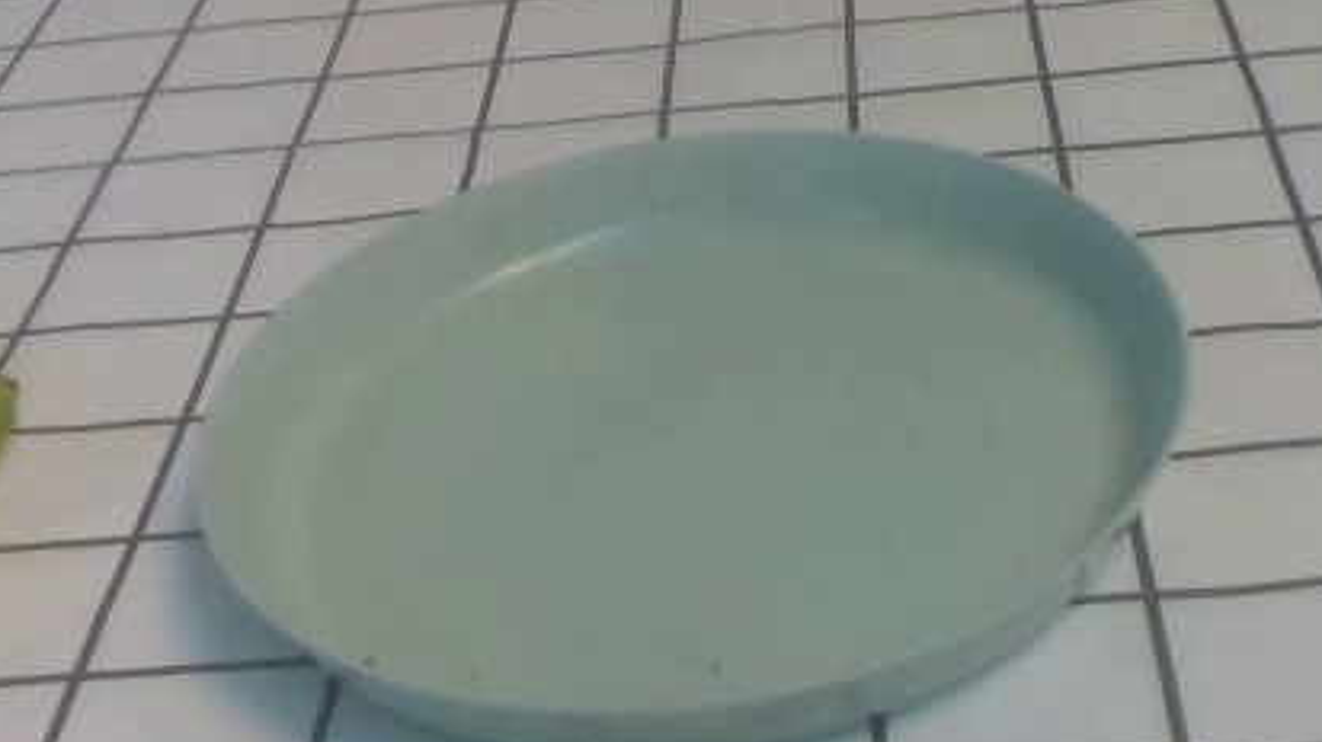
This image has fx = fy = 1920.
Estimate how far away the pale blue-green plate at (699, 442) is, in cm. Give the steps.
True span: about 17.8 cm
Edges: (206, 444), (1166, 444)
Span in pixels = 1166 - 206 = 960 px
Depth = focal length * true span / span in pixels = 1920 * 17.8 / 960 = 35.6 cm
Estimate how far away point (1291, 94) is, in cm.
47.5
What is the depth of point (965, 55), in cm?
50.9
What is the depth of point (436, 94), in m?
0.521
